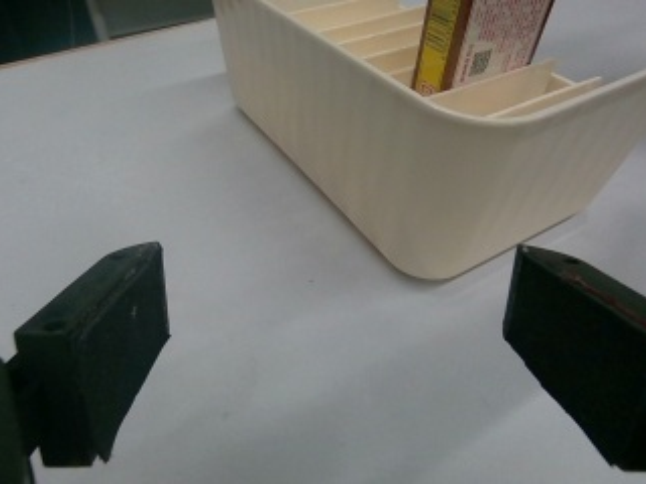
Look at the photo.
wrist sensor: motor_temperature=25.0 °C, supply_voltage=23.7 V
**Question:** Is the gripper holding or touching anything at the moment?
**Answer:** No, the gripper's jaws are open with nothing between them.

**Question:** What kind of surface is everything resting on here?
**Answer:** A plain, pale grey-white tabletop.

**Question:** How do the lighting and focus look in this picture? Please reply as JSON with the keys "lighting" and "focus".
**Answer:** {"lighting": "soft and somewhat dim", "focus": "slightly soft"}

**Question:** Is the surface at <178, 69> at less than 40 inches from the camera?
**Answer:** yep

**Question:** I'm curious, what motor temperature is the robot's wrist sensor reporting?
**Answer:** The wrist sensor reports a motor temperature of 25.0 °C.

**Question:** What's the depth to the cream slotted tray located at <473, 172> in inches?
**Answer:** 9.7 inches

